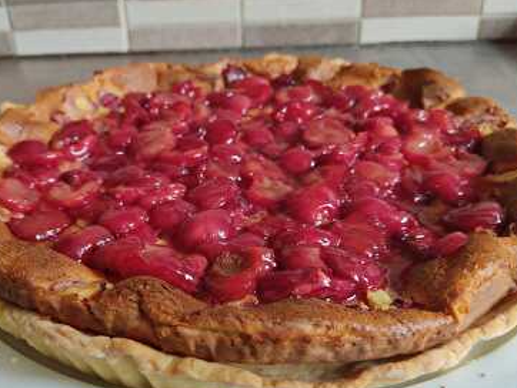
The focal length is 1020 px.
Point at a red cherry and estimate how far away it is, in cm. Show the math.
Pixel: (239, 271)
Opposite edges: (209, 290), (272, 250)
Span in the image = sqrt((272 - 209)**2 + (290 - 250)**2) = 75 px
True span ~ 3.2 cm
Distance = focal length * true span / span in the image = 1020 * 3.2 / 75 = 43.5 cm
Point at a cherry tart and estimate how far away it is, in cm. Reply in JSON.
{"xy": [254, 208], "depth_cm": 48.5}
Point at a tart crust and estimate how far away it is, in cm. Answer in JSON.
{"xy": [257, 333], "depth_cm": 38.8}
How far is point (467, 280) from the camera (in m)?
0.413
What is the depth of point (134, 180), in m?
0.498
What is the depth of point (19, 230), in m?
0.471
